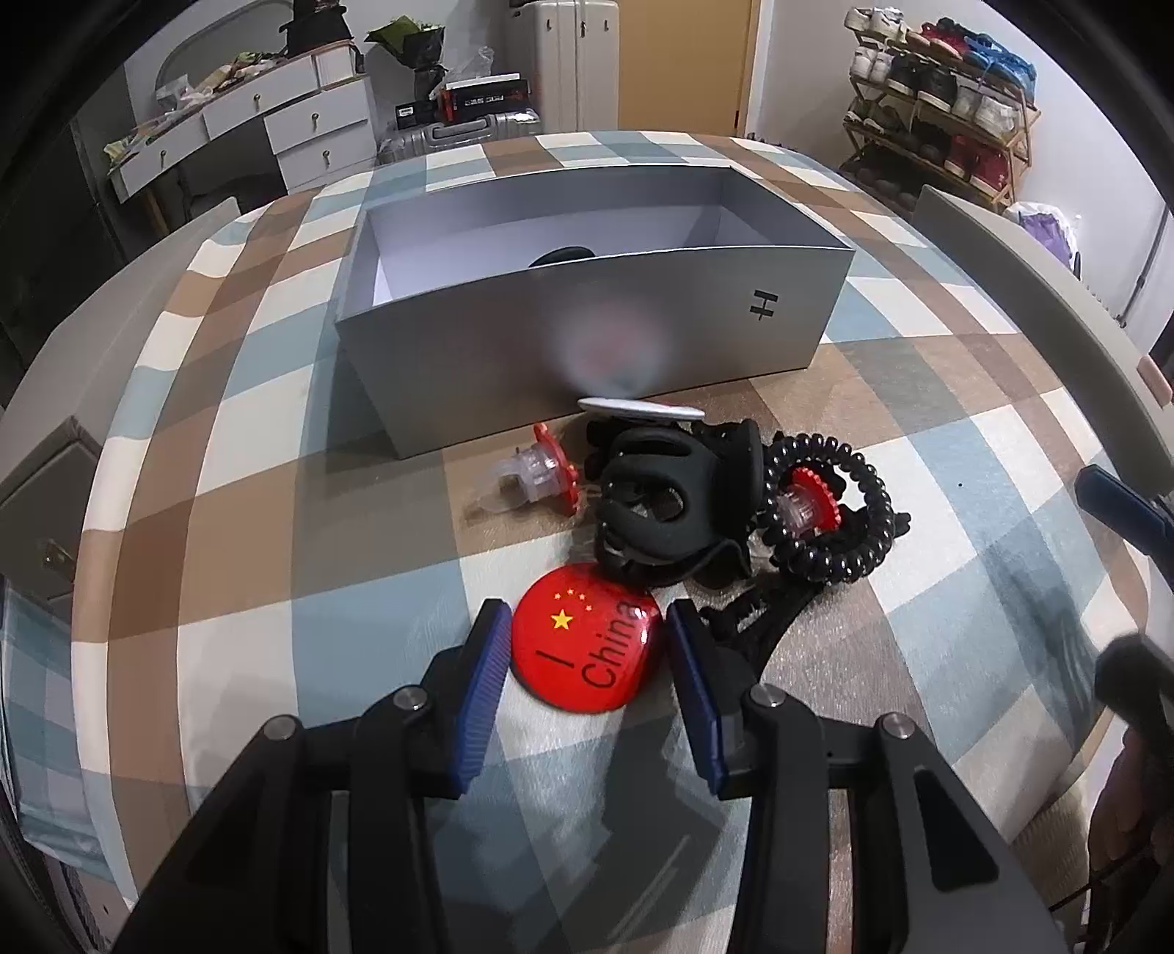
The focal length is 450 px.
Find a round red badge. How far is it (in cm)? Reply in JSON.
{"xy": [585, 634], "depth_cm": 11.8}
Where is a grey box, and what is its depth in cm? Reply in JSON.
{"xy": [711, 279], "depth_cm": 13.1}
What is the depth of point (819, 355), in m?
0.191
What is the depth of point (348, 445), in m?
0.162
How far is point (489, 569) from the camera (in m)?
0.136
